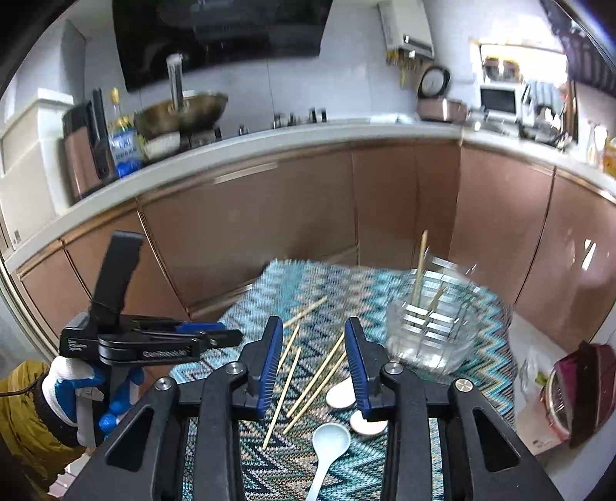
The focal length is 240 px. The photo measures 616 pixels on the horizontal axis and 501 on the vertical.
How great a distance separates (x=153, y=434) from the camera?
0.140 feet

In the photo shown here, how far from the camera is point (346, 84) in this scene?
1012 millimetres

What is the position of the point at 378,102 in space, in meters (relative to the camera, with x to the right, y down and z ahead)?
(0.385, -0.943, 1.133)

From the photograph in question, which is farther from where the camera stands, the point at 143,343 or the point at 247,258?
the point at 247,258

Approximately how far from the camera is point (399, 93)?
1152 mm

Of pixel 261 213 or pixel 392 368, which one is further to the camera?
pixel 261 213

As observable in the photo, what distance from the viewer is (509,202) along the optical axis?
27.12 inches

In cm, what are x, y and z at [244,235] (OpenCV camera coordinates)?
(-17.5, -6.9, 58.6)

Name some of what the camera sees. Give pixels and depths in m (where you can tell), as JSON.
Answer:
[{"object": "glass holder", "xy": [431, 328]}, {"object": "counter", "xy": [270, 135], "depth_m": 0.489}, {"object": "light blue spoon", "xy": [327, 447], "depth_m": 0.243}, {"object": "chopsticks", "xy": [315, 378], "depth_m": 0.349}]

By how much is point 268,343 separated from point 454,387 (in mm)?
77

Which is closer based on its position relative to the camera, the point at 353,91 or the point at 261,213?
the point at 261,213

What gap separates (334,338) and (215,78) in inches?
43.94

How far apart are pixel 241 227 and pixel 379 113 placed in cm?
114.7

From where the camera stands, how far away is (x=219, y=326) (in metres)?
0.260

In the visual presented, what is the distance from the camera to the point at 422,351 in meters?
0.308

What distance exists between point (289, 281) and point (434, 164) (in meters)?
0.710

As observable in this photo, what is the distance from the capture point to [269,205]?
0.581 meters

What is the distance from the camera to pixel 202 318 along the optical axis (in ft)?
2.032
